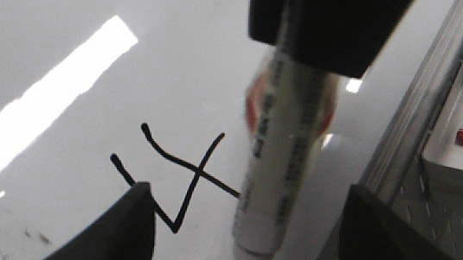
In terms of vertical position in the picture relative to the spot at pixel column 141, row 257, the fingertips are further up.
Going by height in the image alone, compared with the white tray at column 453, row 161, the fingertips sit lower.
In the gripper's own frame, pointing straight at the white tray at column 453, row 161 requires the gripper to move down.
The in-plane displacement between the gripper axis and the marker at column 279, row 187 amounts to 0.9 centimetres to the right and 0.6 centimetres up.
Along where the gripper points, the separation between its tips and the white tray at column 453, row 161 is 27.3 centimetres.
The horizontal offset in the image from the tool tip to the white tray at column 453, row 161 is 20.5 centimetres to the right.
